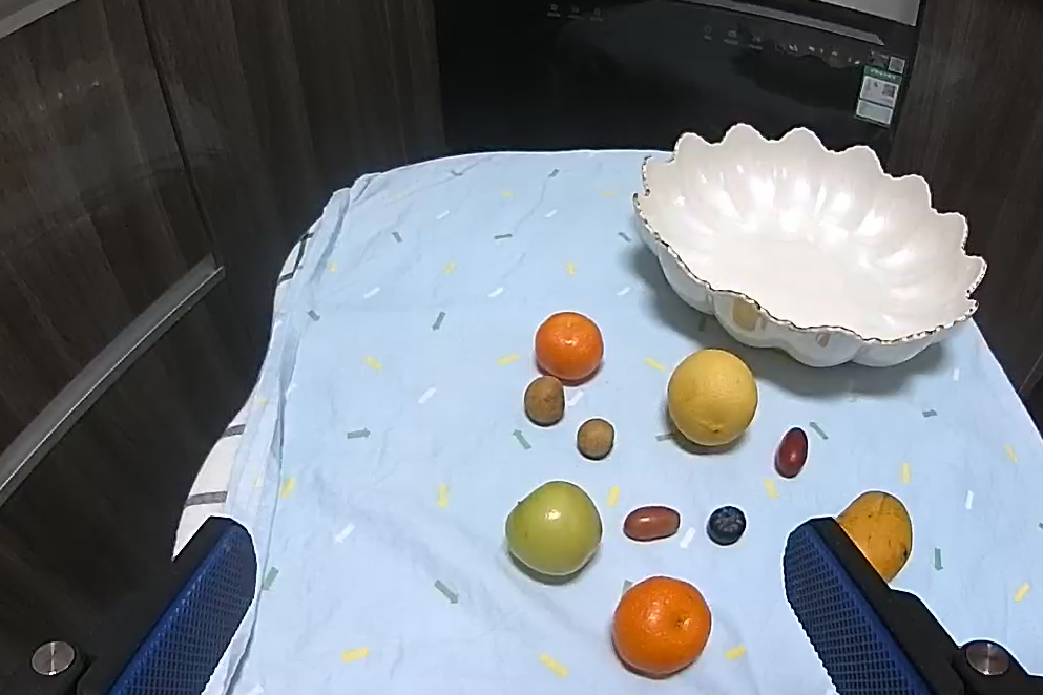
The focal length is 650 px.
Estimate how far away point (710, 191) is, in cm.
53.4
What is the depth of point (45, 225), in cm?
42.5
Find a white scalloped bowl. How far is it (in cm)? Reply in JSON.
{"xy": [811, 256], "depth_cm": 50.4}
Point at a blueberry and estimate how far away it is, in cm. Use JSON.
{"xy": [727, 524], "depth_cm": 32.9}
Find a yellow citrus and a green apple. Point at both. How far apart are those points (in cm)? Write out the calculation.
Yellow citrus: pixel (711, 398), depth ≈ 35.3 cm
Green apple: pixel (554, 529), depth ≈ 29.9 cm
Difference across the image ≈ 10.9 cm
Depth difference = 35.3 − 29.9 = 5.4 cm
Distance = √(difference across the image² + depth difference²) = √(10.9² + 5.4²) = 12.2 cm
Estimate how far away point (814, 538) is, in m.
0.095
